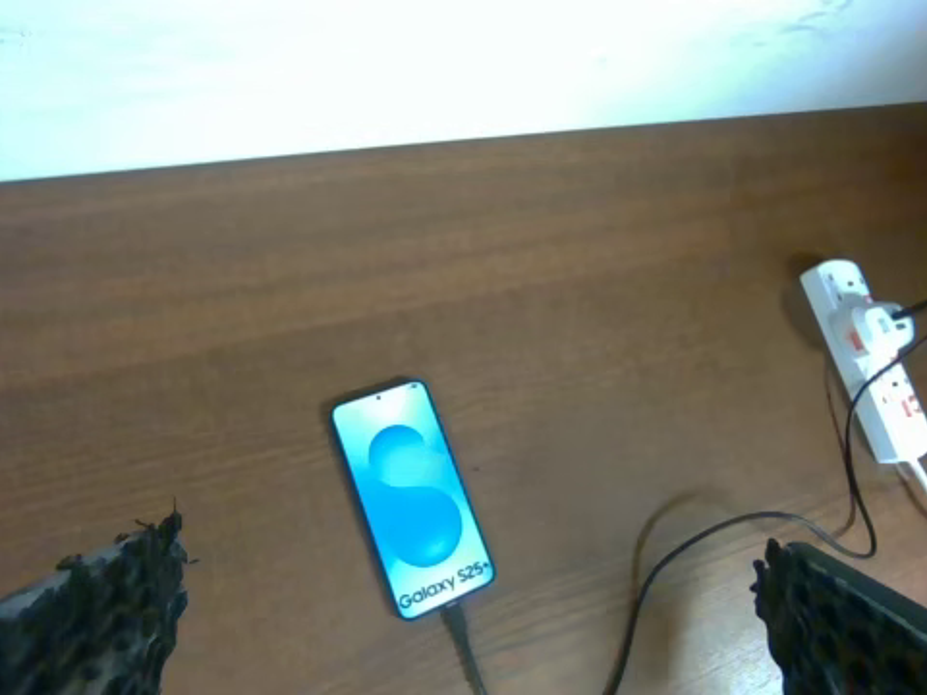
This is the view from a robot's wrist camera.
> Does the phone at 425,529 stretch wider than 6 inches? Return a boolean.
False
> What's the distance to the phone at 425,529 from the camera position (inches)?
It's roughly 17.6 inches from the lens.
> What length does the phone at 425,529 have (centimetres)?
Best guess, 15.7 centimetres.
